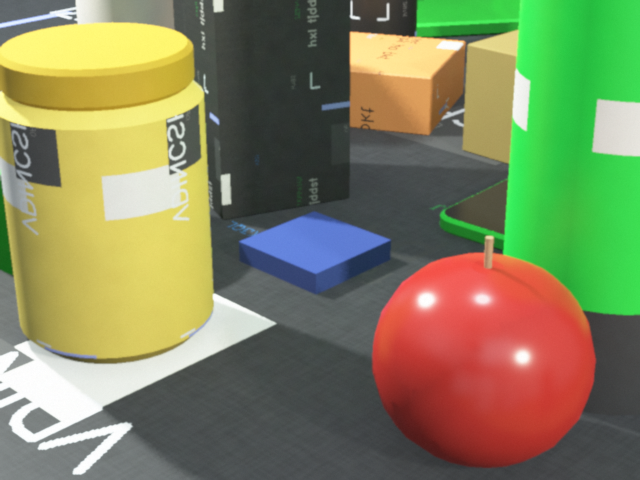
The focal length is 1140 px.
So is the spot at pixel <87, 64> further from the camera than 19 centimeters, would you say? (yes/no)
Yes

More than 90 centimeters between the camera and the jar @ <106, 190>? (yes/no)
No

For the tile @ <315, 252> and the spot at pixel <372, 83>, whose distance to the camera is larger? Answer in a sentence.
Looking at the tile @ <315, 252> and the spot at pixel <372, 83>, the one further back is the spot at pixel <372, 83>.

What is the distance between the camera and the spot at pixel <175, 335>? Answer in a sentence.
The image puts the spot at pixel <175, 335> at a depth of 43.7 centimeters.

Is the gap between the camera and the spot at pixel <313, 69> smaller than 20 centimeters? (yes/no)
No

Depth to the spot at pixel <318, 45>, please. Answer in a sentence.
Relative to the camera, the spot at pixel <318, 45> sits at a depth of 54.8 centimeters.

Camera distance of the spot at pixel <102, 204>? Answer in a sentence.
The spot at pixel <102, 204> lies at roughly 40.3 centimeters from the camera.

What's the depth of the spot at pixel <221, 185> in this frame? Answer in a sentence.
Looking through the camera, the spot at pixel <221, 185> is about 55.5 centimeters away.

